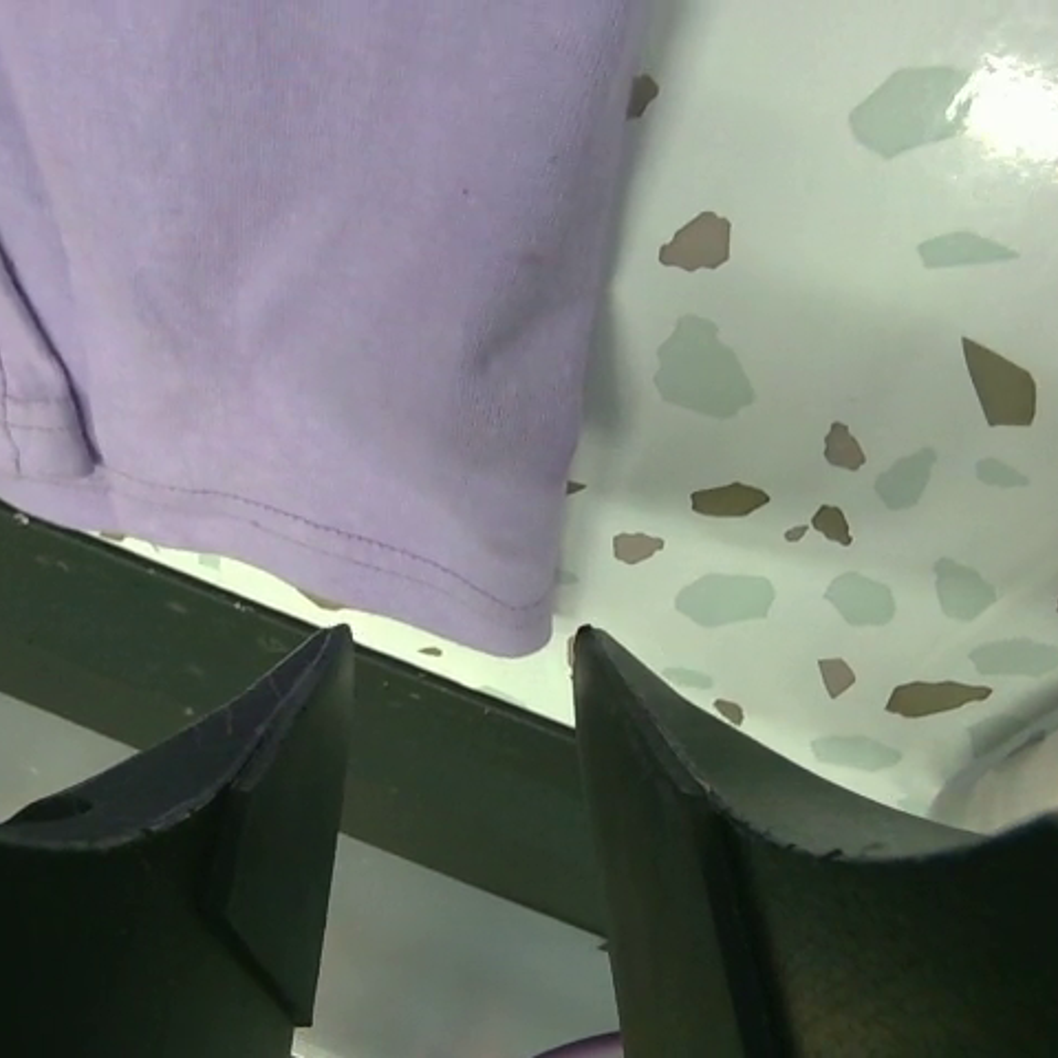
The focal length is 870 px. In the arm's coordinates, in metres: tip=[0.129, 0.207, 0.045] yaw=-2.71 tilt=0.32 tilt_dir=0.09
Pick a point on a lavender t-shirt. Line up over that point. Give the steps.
Lavender t-shirt: pixel (234, 276)
Spot straight below the gripper: (508, 531)
Error right in the image: about -0.052 m
Error up in the image: about 0.044 m
Image right, in the arm's axes = (cos(yaw), sin(yaw)) = (cos(-2.71), sin(-2.71)) = (-0.908, -0.418)
Image up, in the arm's axes = (-sin(yaw), cos(yaw)) = (0.418, -0.908)
Move = error right * image right + error up * image up = -0.052 * (-0.908, -0.418) + 0.044 * (0.418, -0.908) = (0.066, -0.018) m
New position = tip + move = (0.129, 0.207) + (0.066, -0.018) = (0.195, 0.189) m
Distance to move = sqrt(0.066^2 + (-0.018)^2) = 0.068 m
Lined up before the move (within 0.02 m)? 0.068 >= 0.02, so no
